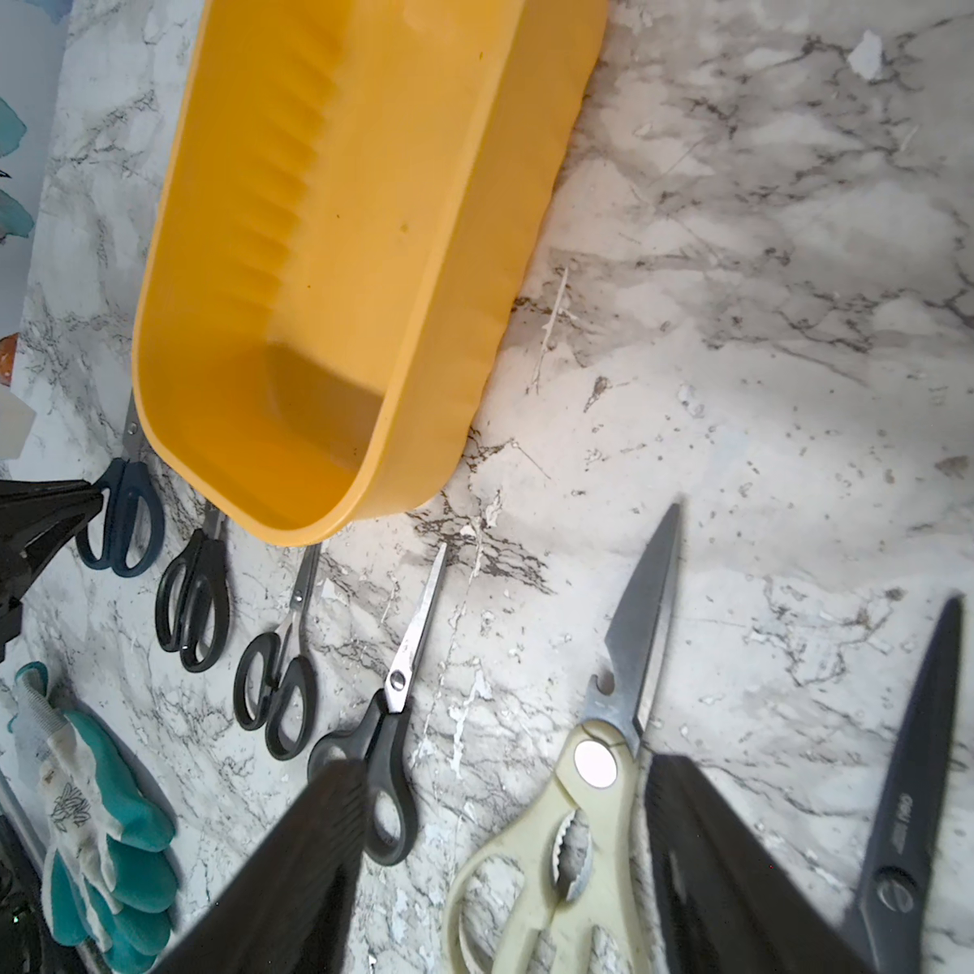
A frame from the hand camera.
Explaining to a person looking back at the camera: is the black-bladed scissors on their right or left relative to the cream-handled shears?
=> left
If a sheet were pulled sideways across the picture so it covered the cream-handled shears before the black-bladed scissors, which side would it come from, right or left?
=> left
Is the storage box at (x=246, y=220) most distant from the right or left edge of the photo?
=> right
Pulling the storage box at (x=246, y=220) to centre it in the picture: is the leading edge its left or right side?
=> right
